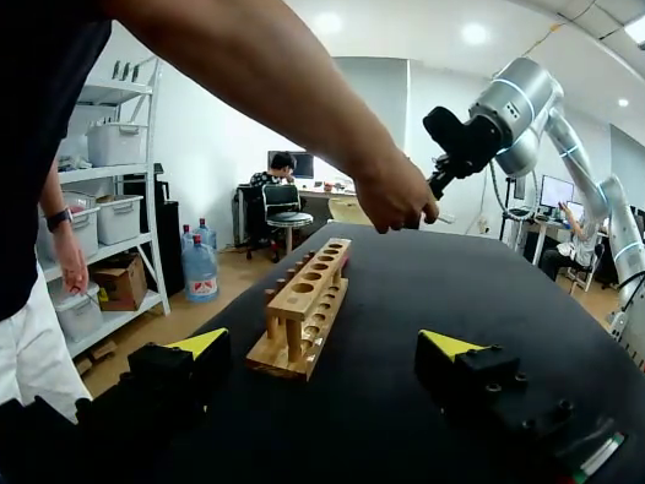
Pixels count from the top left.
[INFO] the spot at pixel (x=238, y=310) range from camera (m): 0.346
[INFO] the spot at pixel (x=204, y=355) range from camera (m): 0.080
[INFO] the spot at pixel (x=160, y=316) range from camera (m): 1.449
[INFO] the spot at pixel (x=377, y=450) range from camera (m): 0.150
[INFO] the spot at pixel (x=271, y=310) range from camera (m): 0.218
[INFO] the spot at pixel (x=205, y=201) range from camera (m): 2.423
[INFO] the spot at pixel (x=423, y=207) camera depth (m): 0.328
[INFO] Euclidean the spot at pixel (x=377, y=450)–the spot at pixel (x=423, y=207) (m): 0.290
